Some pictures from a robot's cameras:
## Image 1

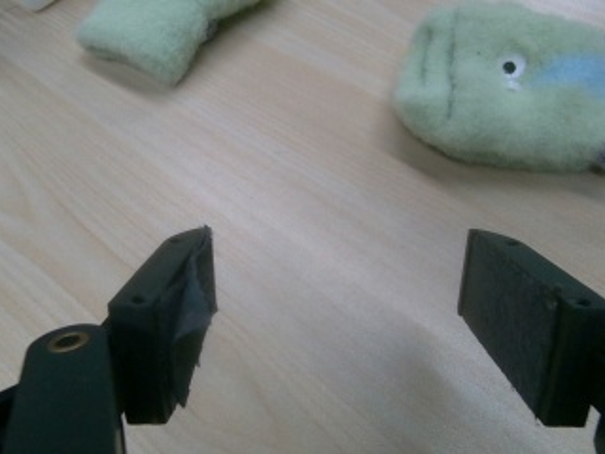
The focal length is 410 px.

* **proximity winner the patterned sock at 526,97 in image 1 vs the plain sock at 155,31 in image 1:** the patterned sock
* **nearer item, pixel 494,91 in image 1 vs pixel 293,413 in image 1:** pixel 293,413 in image 1
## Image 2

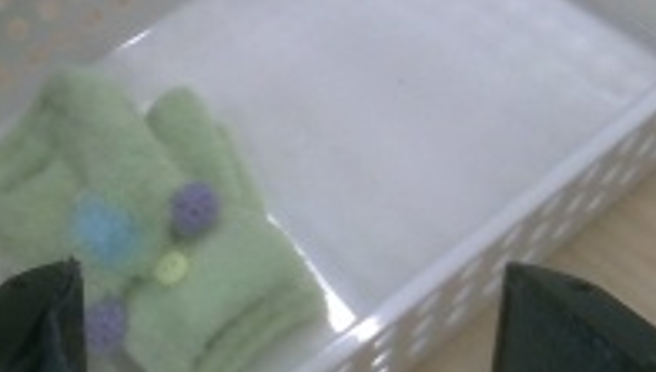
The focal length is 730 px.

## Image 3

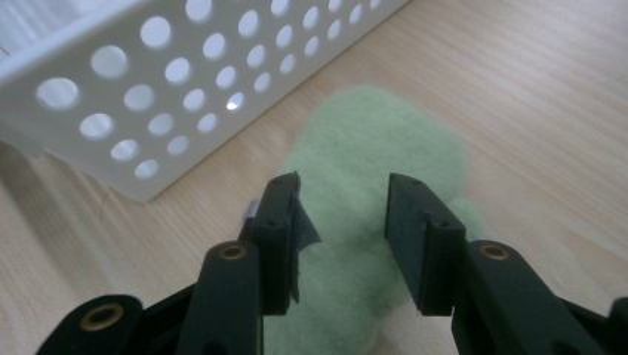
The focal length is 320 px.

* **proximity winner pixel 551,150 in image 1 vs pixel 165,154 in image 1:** pixel 551,150 in image 1
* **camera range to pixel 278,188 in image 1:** 0.160 m
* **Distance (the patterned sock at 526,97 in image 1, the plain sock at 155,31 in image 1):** 0.156 m
